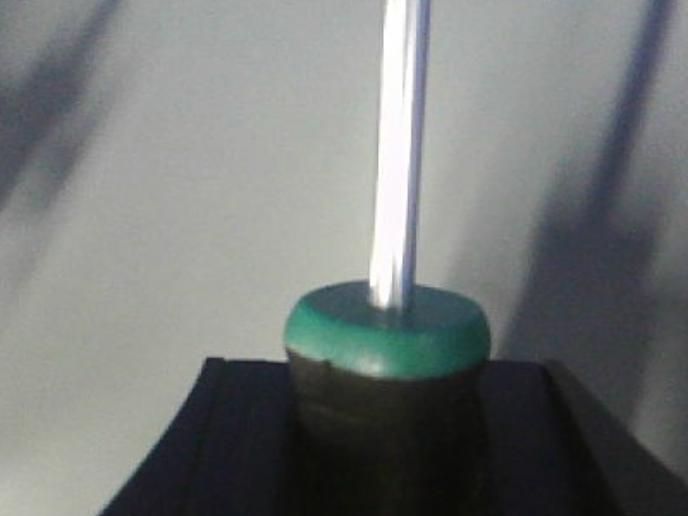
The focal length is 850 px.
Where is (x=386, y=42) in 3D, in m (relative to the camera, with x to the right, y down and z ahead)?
(0.005, -0.028, 0.109)

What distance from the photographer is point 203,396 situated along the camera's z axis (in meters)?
0.103

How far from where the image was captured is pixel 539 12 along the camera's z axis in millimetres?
197

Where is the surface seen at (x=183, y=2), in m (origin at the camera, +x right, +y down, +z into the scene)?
(-0.046, -0.074, 0.244)

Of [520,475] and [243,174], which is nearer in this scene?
[520,475]

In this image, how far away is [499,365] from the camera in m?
0.109

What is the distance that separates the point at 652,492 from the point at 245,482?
3.9 centimetres

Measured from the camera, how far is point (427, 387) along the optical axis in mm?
98

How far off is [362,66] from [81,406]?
0.109m

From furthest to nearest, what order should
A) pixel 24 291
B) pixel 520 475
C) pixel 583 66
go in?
1. pixel 24 291
2. pixel 583 66
3. pixel 520 475

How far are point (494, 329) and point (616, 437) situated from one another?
0.086 meters

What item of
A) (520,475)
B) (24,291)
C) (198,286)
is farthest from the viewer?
(24,291)

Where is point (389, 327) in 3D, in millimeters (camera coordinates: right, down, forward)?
(5, 8, 99)

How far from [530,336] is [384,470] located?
0.273ft

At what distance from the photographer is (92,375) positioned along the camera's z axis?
0.215 m

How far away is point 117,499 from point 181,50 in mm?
175

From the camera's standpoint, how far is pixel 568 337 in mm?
172

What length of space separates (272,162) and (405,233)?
11.6 centimetres

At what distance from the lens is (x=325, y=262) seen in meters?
0.200

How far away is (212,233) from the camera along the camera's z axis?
21.5 centimetres

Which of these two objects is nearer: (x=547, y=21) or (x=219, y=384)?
(x=219, y=384)

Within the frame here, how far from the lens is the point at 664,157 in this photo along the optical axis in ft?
0.574

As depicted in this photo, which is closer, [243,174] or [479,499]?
[479,499]
